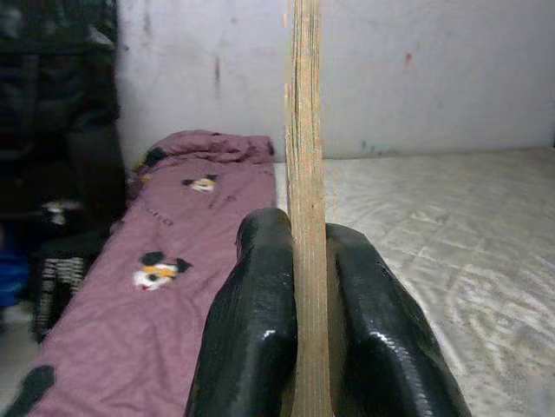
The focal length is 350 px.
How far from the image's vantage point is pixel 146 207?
101.0 centimetres

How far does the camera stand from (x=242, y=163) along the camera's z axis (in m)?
1.302

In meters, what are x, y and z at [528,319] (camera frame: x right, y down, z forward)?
(0.448, 0.200, 0.629)

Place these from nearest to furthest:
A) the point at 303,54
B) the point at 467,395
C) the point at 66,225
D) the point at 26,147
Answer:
the point at 303,54
the point at 467,395
the point at 26,147
the point at 66,225

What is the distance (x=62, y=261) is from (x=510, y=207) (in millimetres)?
1325

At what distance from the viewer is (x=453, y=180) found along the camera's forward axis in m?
1.236

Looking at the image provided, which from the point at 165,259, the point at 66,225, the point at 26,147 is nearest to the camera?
the point at 165,259

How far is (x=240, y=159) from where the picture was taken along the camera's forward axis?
131.6cm

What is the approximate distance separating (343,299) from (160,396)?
0.521 m

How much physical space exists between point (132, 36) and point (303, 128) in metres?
1.377

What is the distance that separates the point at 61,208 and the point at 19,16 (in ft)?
2.035

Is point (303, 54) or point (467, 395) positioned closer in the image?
point (303, 54)

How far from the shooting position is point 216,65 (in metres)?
1.291

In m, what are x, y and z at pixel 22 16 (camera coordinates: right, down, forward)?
(-0.805, -0.600, 1.113)

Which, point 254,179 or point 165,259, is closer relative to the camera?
point 165,259

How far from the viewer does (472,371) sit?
0.535 metres

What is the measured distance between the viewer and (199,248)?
2.716 ft

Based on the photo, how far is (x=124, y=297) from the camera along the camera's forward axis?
2.263ft

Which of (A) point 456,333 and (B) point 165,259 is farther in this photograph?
(B) point 165,259

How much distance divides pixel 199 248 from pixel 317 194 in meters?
0.778

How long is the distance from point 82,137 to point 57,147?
0.245 feet

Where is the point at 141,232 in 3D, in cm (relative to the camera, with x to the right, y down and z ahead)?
(-35.2, 6.3, 90.1)

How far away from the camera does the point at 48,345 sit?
1.951ft
